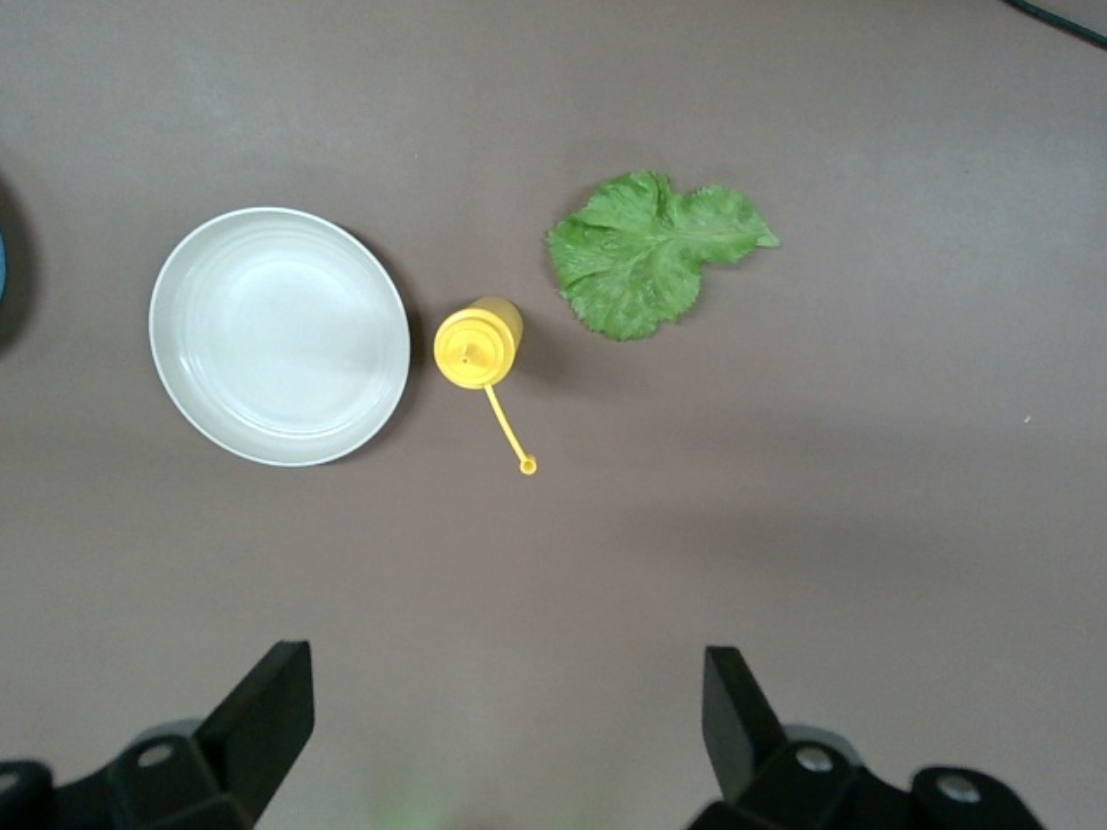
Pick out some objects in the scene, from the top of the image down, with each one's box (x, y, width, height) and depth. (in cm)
1. green lettuce leaf: [547, 171, 233, 170], 51.0 cm
2. white plate: [149, 208, 261, 259], 52.3 cm
3. yellow squeeze bottle: [434, 297, 104, 179], 38.1 cm

